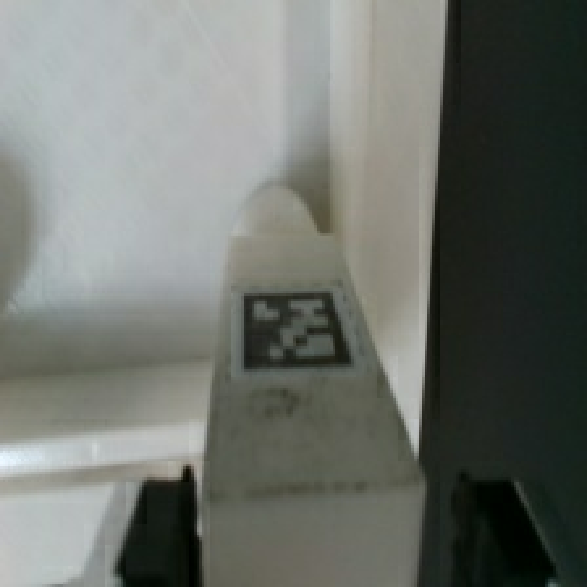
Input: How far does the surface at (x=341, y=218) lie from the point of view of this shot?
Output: about 125 millimetres
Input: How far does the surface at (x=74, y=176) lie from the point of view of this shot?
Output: about 132 millimetres
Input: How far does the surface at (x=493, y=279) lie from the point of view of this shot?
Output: about 160 millimetres
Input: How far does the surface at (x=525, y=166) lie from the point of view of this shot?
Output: about 153 millimetres
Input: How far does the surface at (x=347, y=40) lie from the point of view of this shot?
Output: about 116 millimetres
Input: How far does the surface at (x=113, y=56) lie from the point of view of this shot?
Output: about 127 millimetres
